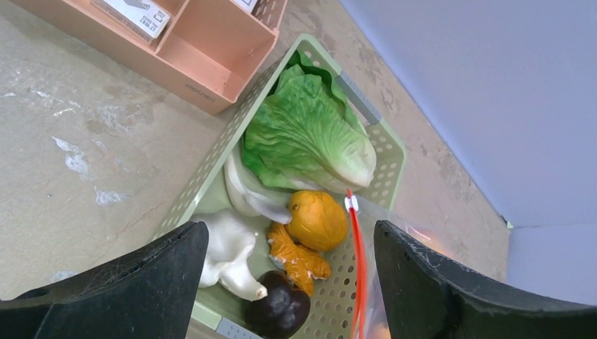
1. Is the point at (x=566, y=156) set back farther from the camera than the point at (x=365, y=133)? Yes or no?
yes
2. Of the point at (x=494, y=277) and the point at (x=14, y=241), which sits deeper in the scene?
the point at (x=494, y=277)
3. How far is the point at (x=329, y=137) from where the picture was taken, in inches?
14.0 inches
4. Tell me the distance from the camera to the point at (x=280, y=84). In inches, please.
12.8 inches
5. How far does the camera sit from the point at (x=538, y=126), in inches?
24.5 inches
